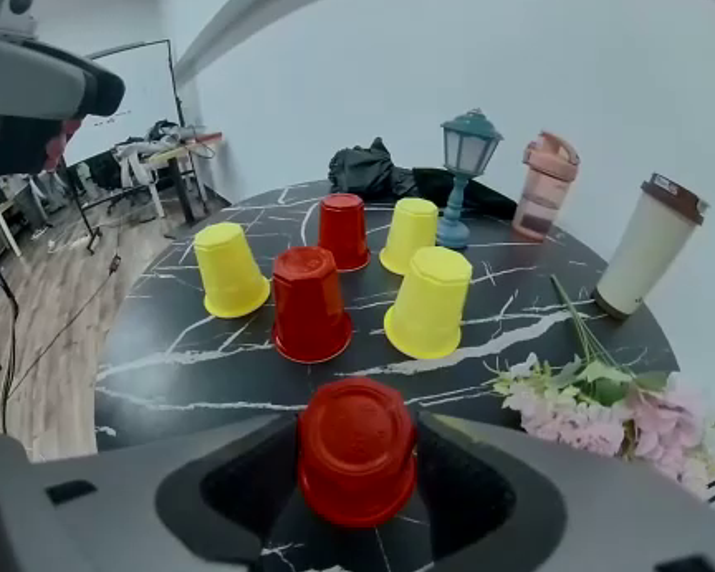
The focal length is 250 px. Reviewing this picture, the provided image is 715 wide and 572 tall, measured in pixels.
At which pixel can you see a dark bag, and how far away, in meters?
[366,169], 0.480 meters

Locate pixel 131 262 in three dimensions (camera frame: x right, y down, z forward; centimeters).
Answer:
(-179.3, -20.8, 158.1)

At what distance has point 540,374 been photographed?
0.141 meters

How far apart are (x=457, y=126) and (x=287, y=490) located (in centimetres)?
37.7

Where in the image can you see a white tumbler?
(647, 243)

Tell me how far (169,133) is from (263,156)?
0.832 meters

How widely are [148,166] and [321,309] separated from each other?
1.961 meters

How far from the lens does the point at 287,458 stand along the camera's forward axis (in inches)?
3.69

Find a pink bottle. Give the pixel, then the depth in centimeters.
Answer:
[545, 185], 35.4 centimeters

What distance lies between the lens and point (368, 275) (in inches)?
11.80

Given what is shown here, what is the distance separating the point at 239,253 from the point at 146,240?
2447 millimetres

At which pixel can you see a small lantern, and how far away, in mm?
(467, 149), 276 mm

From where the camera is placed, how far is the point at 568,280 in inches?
12.39

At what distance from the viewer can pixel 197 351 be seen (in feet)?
0.669

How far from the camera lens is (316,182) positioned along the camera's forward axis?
589 millimetres

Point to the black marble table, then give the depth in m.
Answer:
(159, 371), 0.183 m

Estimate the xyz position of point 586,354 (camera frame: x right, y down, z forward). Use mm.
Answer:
(245, 71, 205)

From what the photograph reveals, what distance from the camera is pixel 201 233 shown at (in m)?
0.215

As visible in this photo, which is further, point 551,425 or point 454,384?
point 454,384

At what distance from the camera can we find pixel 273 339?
219mm

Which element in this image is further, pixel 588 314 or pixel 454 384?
pixel 588 314

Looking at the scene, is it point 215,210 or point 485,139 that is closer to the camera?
point 485,139
